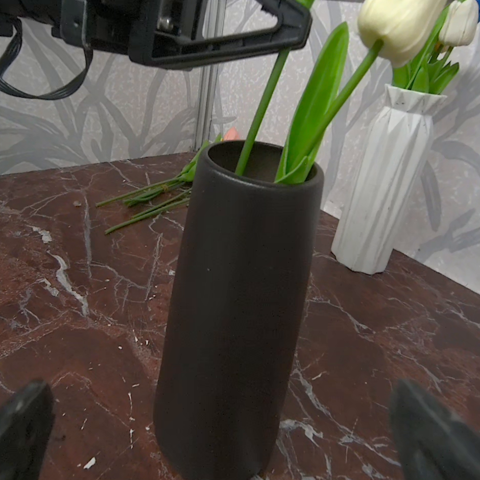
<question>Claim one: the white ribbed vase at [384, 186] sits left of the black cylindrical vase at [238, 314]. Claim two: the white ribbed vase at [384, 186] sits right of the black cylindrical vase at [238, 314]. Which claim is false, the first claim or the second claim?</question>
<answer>The first claim</answer>
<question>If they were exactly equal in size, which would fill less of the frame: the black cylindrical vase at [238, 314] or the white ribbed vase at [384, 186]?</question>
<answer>The white ribbed vase</answer>
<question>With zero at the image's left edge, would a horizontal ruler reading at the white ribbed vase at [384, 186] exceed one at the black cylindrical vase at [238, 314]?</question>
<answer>Yes</answer>
